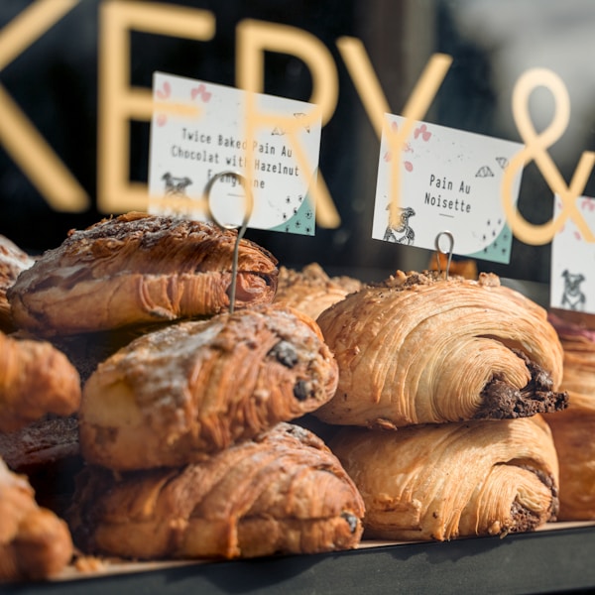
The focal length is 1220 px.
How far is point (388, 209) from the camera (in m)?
0.637
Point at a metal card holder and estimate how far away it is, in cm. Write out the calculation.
Pixel: (230, 225)
Opposite edges: (228, 171), (232, 312)
Span in pixels = sqrt((232 - 228)**2 + (312 - 171)**2) = 141 px
Actual span ~ 6.8 cm
Depth = focal length * actual span / span in pixels = 1220 * 6.8 / 141 = 58.8 cm
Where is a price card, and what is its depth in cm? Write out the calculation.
Pixel: (232, 156)
Opposite edges: (151, 124), (309, 185)
Span in pixels = sqrt((309 - 151)**2 + (185 - 124)**2) = 169 px
Actual span ~ 8.1 cm
Depth = focal length * actual span / span in pixels = 1220 * 8.1 / 169 = 58.5 cm
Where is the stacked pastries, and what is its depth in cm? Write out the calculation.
Pixel: (445, 407)
Opposite edges: (408, 276), (483, 534)
Span in pixels = sqrt((483 - 408)**2 + (534 - 276)**2) = 269 px
Actual span ~ 13.4 cm
Depth = focal length * actual span / span in pixels = 1220 * 13.4 / 269 = 60.8 cm
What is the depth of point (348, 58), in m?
0.656
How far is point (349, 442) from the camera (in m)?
0.617
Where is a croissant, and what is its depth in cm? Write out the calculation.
Pixel: (223, 503)
Opposite edges: (68, 517), (356, 491)
Span in pixels = sqrt((356 - 68)**2 + (517 - 491)**2) = 289 px
Actual span ~ 12.4 cm
Depth = focal length * actual span / span in pixels = 1220 * 12.4 / 289 = 52.3 cm
